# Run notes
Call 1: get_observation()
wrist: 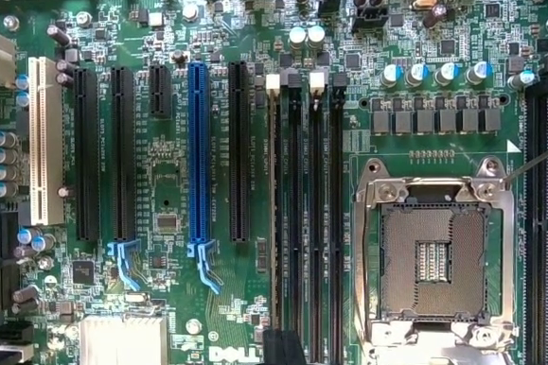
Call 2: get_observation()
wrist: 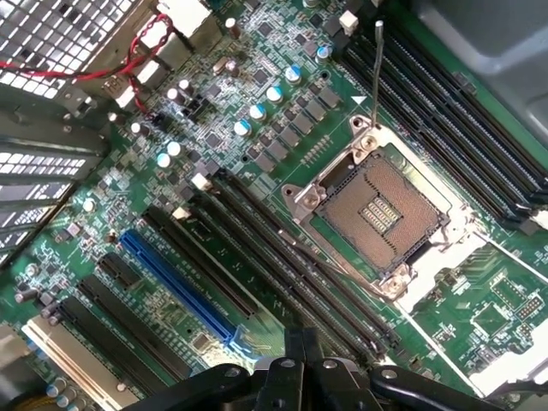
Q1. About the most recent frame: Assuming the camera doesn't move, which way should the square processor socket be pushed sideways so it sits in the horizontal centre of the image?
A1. Left.

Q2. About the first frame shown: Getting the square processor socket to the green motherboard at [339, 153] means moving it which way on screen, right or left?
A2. Left.

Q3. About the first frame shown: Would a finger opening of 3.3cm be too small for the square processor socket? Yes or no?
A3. Yes.

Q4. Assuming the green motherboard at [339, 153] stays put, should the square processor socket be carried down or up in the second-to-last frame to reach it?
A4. Up.

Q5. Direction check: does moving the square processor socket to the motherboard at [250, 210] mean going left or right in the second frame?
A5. Left.

